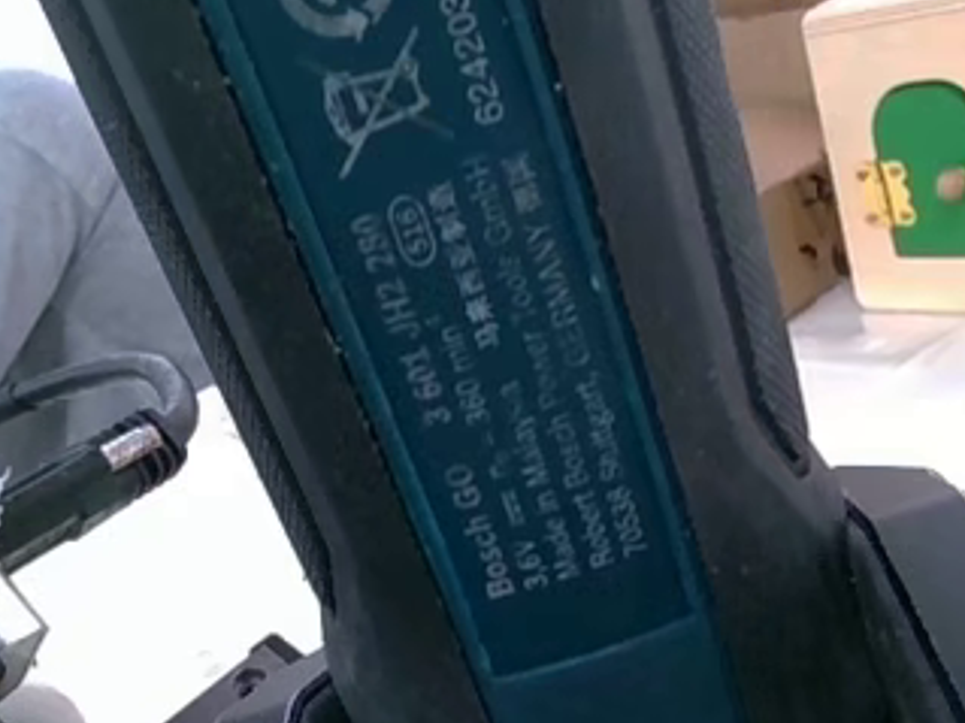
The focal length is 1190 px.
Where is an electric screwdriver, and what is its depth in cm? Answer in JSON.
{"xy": [400, 74], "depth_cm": 5.7}
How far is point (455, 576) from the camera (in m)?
0.07
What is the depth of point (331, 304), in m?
0.06
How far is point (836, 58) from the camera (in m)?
0.45
